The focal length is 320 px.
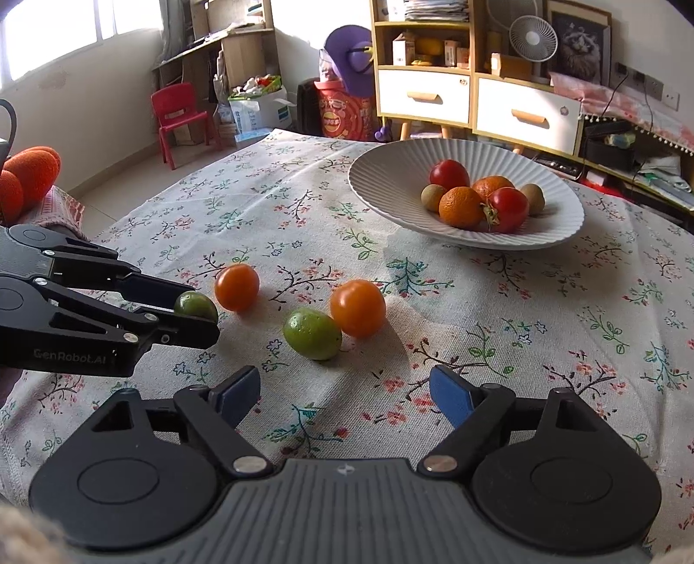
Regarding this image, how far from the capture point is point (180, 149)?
1889 millimetres

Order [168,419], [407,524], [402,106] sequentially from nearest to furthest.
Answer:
[407,524]
[168,419]
[402,106]

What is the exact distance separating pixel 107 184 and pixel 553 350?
2.385 m

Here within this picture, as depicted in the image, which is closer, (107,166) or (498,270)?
(498,270)

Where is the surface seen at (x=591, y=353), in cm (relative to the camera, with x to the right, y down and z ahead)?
(15.0, 3.6, 15.1)

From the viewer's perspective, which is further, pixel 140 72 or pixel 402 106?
pixel 140 72

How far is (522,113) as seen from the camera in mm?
815

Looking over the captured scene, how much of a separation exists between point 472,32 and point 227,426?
1186 millimetres

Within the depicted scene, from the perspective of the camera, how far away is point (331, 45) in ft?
3.334

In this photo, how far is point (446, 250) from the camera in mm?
235

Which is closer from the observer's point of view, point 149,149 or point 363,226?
point 363,226

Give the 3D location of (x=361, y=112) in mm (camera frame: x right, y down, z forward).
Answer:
(74, -797, 1249)

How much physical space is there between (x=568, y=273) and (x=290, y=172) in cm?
32.7

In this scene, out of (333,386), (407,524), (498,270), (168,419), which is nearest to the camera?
(407,524)

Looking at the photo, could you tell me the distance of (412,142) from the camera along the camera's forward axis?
12.47 inches

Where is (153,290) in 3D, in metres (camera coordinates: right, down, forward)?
(-0.120, -0.003, 0.179)

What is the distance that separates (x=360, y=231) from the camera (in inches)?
10.40

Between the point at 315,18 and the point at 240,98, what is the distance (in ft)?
1.894

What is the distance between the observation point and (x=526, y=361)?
157 millimetres

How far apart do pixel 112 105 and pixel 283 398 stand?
8.322ft

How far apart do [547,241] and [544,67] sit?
1.156 metres

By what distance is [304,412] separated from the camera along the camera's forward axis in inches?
5.98

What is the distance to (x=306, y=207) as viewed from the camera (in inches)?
11.75
